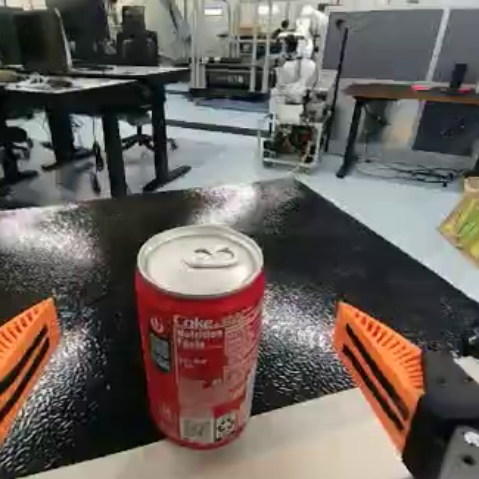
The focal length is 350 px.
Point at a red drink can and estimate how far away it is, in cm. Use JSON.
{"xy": [199, 273], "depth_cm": 14.1}
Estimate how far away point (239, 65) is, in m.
5.546
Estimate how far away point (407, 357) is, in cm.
13.6
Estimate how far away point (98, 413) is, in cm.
20.5
